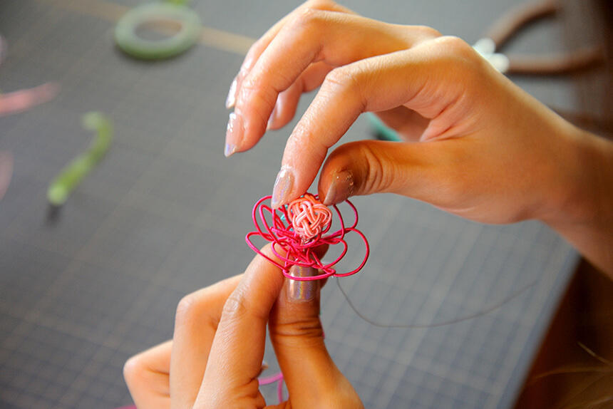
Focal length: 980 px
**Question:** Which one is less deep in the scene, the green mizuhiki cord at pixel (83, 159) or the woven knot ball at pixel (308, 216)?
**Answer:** The woven knot ball.

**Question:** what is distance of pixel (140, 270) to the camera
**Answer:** 57.9 centimeters.

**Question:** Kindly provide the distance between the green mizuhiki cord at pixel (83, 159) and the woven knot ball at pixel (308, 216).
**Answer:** 29.7 centimeters.

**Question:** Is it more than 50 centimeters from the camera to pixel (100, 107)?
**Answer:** Yes.

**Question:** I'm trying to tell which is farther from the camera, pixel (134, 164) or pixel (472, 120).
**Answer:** Pixel (134, 164).

